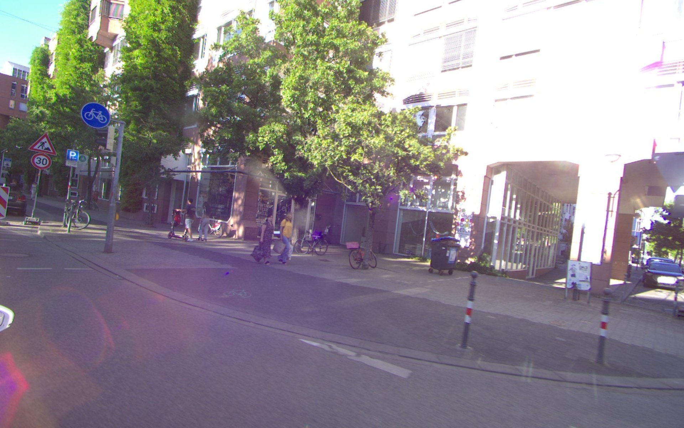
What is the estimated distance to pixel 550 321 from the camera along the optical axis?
7.58 metres

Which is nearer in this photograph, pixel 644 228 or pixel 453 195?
pixel 453 195

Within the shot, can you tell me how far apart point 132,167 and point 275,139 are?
11.5 m

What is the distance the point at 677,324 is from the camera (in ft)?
30.0

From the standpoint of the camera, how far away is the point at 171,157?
69.0 ft

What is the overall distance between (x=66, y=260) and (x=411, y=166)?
9.62 m

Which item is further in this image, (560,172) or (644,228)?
(644,228)

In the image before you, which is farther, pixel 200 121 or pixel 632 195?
pixel 632 195

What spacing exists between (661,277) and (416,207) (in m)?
15.5

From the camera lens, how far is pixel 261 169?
48.9ft

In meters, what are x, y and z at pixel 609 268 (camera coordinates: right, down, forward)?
(9.87, 1.59, 13.08)

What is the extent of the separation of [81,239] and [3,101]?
298 feet

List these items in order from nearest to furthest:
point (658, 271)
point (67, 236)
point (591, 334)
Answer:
point (591, 334) → point (67, 236) → point (658, 271)

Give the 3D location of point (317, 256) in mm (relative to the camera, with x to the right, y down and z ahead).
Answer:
(-1151, 1409, 15805)

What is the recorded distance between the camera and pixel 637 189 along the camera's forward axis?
17936 millimetres

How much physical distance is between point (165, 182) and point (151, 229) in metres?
2.47

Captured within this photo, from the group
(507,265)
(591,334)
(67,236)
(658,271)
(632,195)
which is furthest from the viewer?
(658,271)

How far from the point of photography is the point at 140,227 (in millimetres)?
18591

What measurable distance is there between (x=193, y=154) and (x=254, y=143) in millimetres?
10880

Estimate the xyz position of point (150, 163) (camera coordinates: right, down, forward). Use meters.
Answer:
(-9.92, -2.98, 18.06)

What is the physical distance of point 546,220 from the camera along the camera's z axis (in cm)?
2391

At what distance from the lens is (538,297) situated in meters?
11.0

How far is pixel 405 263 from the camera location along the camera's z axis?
54.9ft
